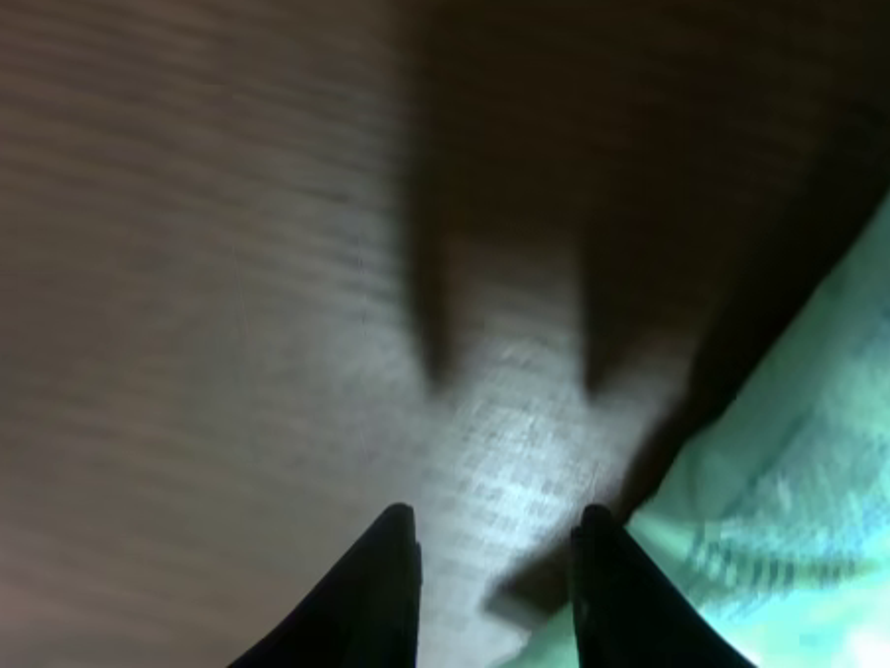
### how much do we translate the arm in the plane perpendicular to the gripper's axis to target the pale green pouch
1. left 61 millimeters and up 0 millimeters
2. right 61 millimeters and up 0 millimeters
2

